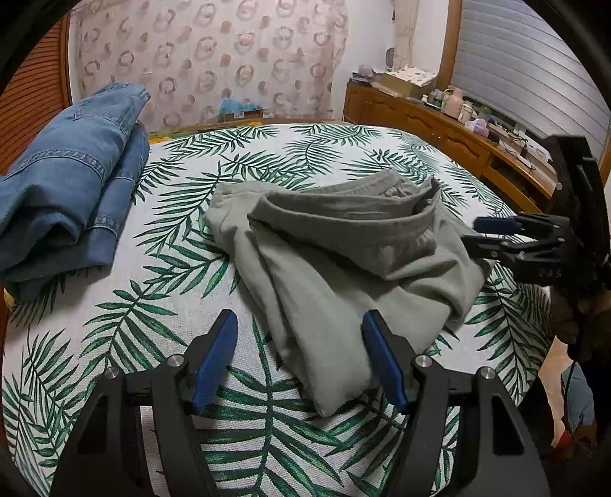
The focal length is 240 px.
The bed seen at [115, 329] and the wooden dresser seen at [439, 126]: distance?

1.619 meters.

Range to the point at [272, 343]?

0.114 meters.

Answer this for the image: the bed seen at [115, 329] closer to the camera than the wooden dresser seen at [439, 126]?

Yes.

Depth check: which is nearer the camera, the point at [492, 176] or the point at [136, 327]?

The point at [136, 327].

Looking at this photo, what's the depth of the point at [351, 385]?

0.088 meters.

Compute the norm of the vector from the point at [272, 343] to the point at [285, 121].

1.376 meters.

